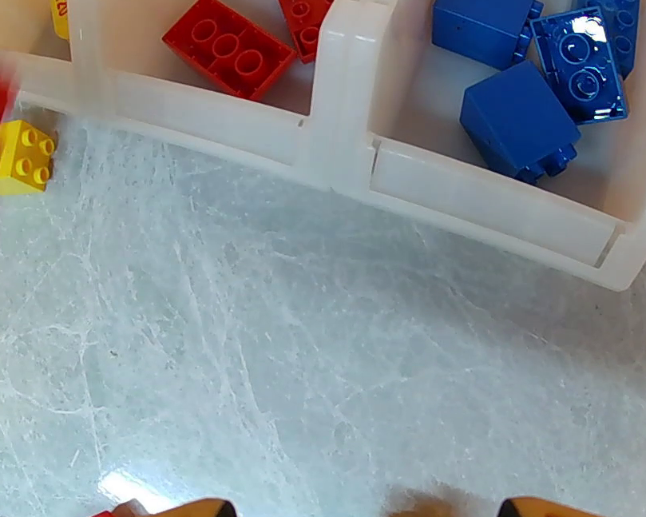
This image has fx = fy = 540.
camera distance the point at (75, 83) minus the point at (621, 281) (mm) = 44
